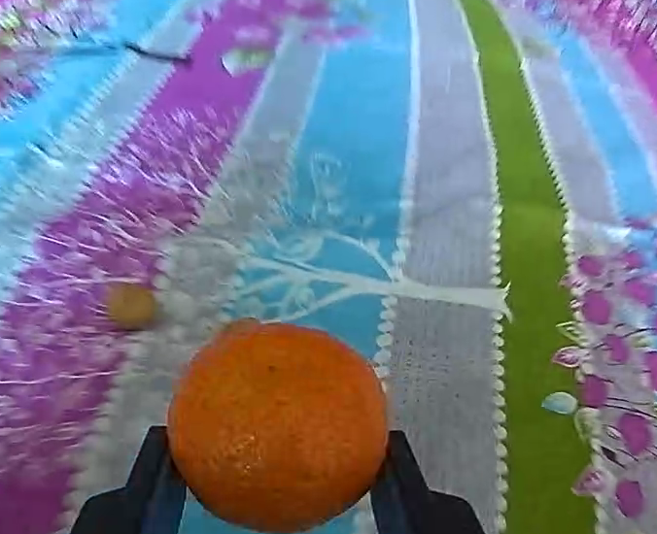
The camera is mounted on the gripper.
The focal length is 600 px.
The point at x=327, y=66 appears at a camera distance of 47 cm.
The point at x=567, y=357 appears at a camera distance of 28 cm.
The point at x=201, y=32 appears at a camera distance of 49 cm.
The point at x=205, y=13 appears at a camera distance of 52 cm.
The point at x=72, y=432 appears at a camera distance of 23 cm.
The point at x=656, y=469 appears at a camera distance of 24 cm.
